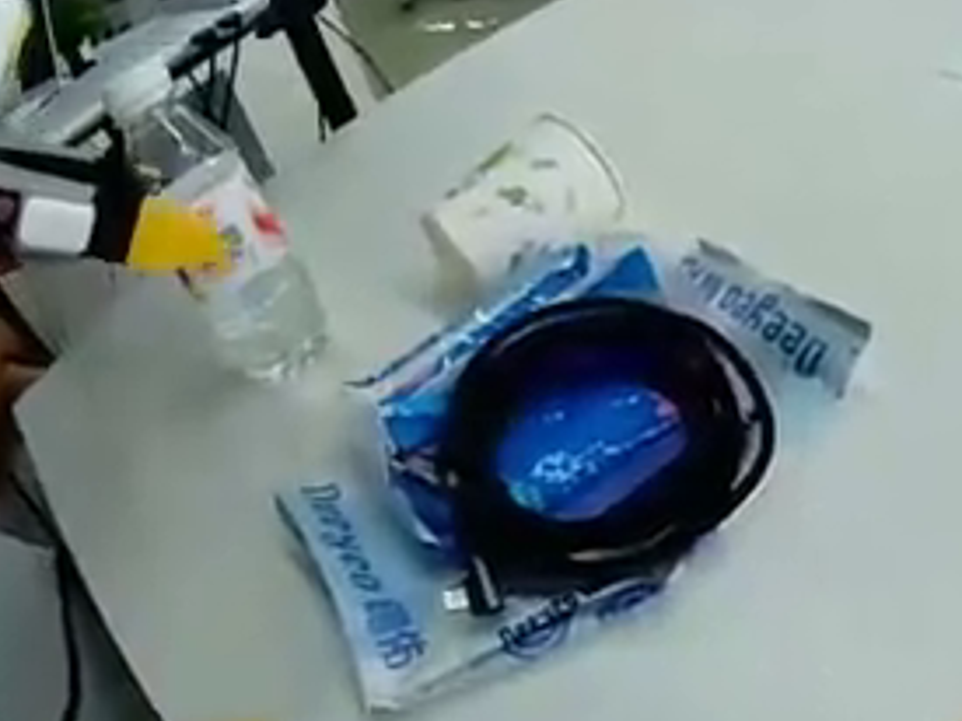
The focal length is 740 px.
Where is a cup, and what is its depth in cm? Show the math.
Location: (540, 194)
Edges: (432, 243), (605, 159)
Size in the image = √((605 − 432)² + (243 − 159)²) = 192 px
True size ≈ 9.0 cm
Depth = focal length × true size ÷ size in the image = 740 × 9.0 ÷ 192 = 34.7 cm
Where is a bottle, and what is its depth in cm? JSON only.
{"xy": [267, 327], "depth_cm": 32.8}
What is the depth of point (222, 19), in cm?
46.6
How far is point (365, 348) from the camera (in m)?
0.360
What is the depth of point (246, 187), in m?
0.298
